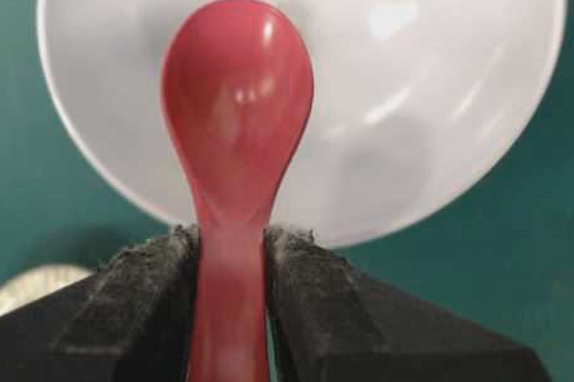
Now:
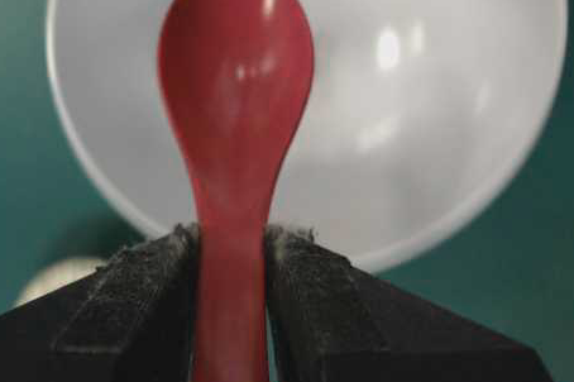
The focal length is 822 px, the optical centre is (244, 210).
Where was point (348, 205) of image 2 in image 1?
[341, 185]
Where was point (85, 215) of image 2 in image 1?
[61, 222]
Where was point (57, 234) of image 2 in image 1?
[30, 243]
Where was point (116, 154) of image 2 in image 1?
[103, 129]
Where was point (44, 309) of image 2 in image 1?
on the gripper
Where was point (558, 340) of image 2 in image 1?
[558, 336]
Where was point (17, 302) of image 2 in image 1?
out of view
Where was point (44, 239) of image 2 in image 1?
[16, 249]
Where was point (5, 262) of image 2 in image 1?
out of view
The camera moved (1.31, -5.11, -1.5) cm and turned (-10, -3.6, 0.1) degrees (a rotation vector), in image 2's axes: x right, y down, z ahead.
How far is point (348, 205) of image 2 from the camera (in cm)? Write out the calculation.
Match in image 1: (341, 185)
Lens distortion: small
Without the rotation = (341, 185) rotated by (10, 3.6, -0.1) degrees = (396, 38)
Disparity in y = 38 - 205 = -167 px
Pixels from centre = 38 - 210 = -172 px
Depth = (focal length * move down - pixels from centre * move ahead) / disparity = (822 * (-5.11) - (-172) * (-1.5)) / (-167) = (-4200.42 - 258) / (-167) = -4458.42 / (-167) = 26.7 cm
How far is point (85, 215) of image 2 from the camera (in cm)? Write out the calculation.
Match in image 1: (61, 222)
Lens distortion: small
Without the rotation = (61, 222) rotated by (10, 3.6, -0.1) degrees = (113, 78)
Disparity in y = 78 - 215 = -137 px
Pixels from centre = 78 - 210 = -132 px
Depth = (focal length * move down - pixels from centre * move ahead) / disparity = (822 * (-5.11) - (-132) * (-1.5)) / (-137) = (-4200.42 - 198) / (-137) = -4398.42 / (-137) = 32.1 cm
